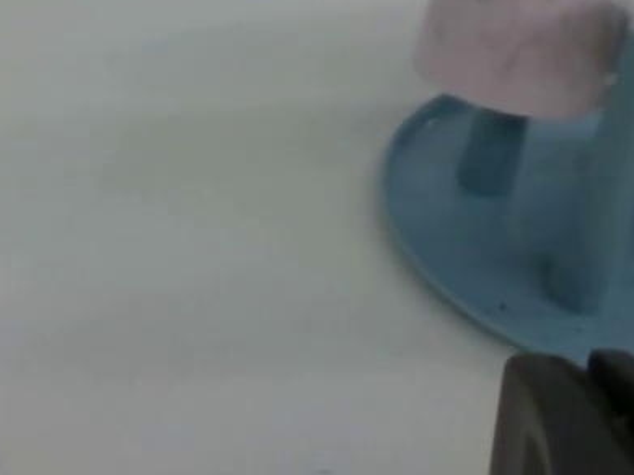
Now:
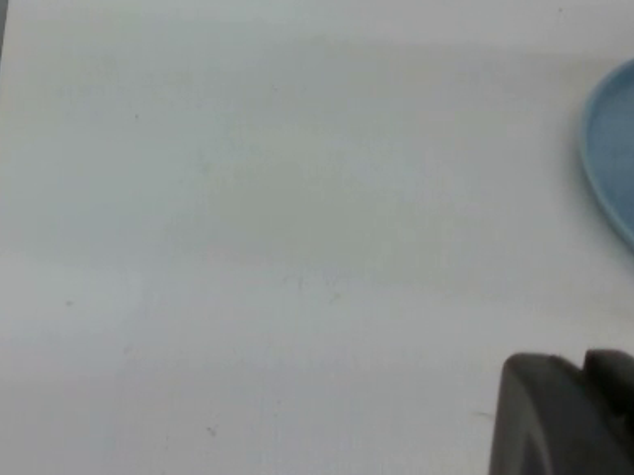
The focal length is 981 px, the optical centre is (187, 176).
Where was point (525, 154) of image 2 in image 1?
[338, 211]
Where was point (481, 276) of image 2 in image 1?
[309, 340]
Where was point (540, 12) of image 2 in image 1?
[340, 65]
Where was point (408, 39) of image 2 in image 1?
[226, 110]
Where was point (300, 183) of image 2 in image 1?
[141, 273]
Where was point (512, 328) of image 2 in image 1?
[340, 387]
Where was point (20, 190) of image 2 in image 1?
out of view
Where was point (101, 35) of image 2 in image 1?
out of view
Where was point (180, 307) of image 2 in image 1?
[41, 420]
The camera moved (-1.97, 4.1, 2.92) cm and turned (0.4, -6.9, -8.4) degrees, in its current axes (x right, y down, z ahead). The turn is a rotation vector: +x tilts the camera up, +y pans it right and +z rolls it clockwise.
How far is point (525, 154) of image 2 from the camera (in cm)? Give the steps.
In image 1: (338, 211)
Lens distortion: small
Without the rotation = (338, 211) rotated by (-0.4, 6.9, 8.4) degrees = (454, 250)
Disparity in y = 250 − 154 = 96 px
Pixels from centre = 250 − 176 = 74 px
Depth = (focal length × move down − pixels from centre × move ahead) / disparity = (981 × 4.1 − 74 × 2.92) / 96 = (4022.1 − 216.08) / 96 = 3806.02 / 96 = 39.6 cm
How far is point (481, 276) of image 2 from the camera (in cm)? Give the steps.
In image 1: (309, 340)
Lens distortion: small
Without the rotation = (309, 340) rotated by (-0.4, 6.9, 8.4) degrees = (405, 376)
Disparity in y = 376 − 276 = 100 px
Pixels from centre = 376 − 176 = 200 px
Depth = (focal length × move down − pixels from centre × move ahead) / disparity = (981 × 4.1 − 200 × 2.92) / 100 = (4022.1 − 584) / 100 = 3438.1 / 100 = 34.4 cm
